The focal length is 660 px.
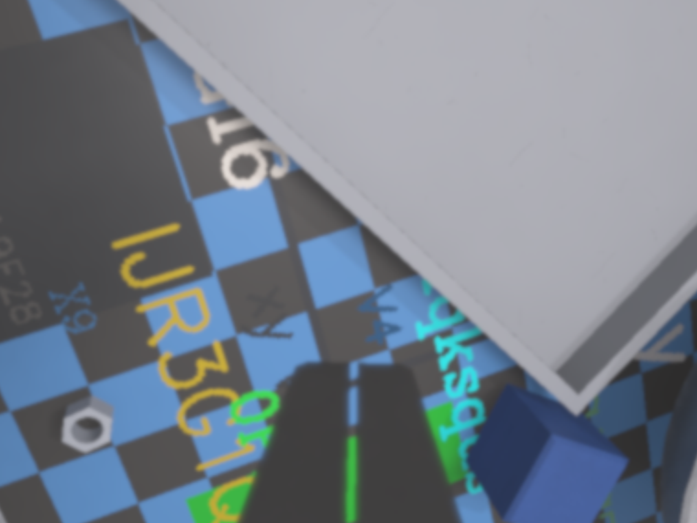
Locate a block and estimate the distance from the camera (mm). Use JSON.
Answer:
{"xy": [543, 463], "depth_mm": 211}

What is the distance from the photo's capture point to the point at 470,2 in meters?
0.183

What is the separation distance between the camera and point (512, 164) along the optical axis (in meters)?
0.205

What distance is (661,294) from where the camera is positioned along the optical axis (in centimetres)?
22.4

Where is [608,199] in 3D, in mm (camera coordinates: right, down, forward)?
(85, -21, 218)

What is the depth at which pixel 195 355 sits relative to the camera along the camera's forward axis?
0.674 ft

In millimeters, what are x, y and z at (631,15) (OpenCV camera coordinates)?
(87, -75, 197)

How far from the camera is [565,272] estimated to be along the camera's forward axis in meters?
0.224

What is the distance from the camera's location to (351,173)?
0.634ft

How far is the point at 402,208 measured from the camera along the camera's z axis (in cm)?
20.1

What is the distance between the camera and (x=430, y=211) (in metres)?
0.204

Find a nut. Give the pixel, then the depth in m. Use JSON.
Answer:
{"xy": [88, 435], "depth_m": 0.203}

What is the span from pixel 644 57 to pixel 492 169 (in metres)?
0.060

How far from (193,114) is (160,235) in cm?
3.6
